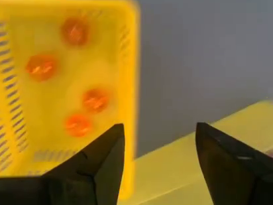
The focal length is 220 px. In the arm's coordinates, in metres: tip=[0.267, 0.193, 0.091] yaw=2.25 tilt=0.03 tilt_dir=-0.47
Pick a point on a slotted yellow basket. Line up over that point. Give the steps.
Slotted yellow basket: at (28, 81)
Where the gripper would land: (154, 82)
Gap right in the picture ≈ -0.113 m
Gap up in the picture ≈ 0.004 m
Picture right, in the arm's axes = (cos(yaw), sin(yaw)) = (cos(2.25), sin(2.25)) = (-0.628, 0.778)
Picture up, in the arm's axes = (-sin(yaw), cos(yaw)) = (-0.778, -0.628)
Move = gap right × picture right + gap up × picture up = -0.113 × (-0.628, 0.778) + 0.004 × (-0.778, -0.628) = (0.068, -0.090) m
Target = tip + move = (0.267, 0.193) + (0.068, -0.090) = (0.335, 0.103) m
Length of the move = √(0.068² + (-0.090)²) = 0.113 m
Lined up before moving (within 0.02 m)? 0.113 ≥ 0.02, so no
